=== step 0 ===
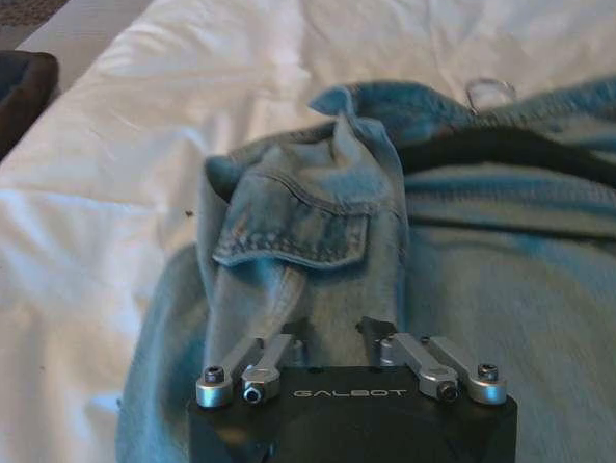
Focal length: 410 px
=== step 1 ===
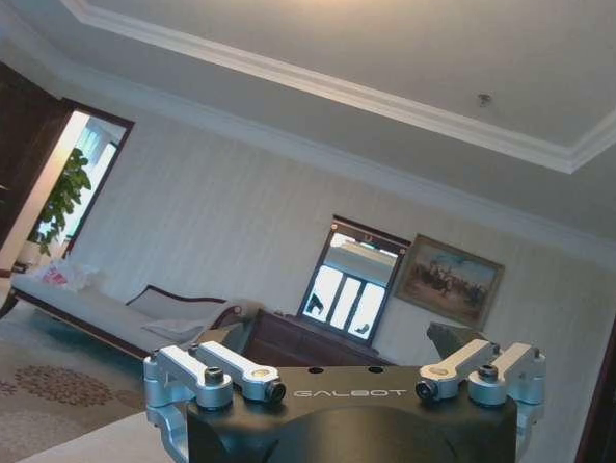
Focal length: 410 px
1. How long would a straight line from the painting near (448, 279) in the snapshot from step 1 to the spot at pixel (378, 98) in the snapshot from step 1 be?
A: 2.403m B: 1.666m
B
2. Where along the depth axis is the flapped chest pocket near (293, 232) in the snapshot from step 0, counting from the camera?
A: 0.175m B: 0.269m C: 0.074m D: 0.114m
B
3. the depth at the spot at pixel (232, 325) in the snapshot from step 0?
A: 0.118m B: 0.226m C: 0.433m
B
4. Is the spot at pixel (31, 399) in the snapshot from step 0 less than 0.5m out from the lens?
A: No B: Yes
B
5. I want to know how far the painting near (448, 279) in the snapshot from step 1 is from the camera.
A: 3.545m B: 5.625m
A
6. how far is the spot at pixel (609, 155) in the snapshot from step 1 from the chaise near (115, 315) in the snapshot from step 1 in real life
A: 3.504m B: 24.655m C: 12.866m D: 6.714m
A
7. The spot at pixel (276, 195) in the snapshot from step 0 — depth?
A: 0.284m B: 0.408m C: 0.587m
A
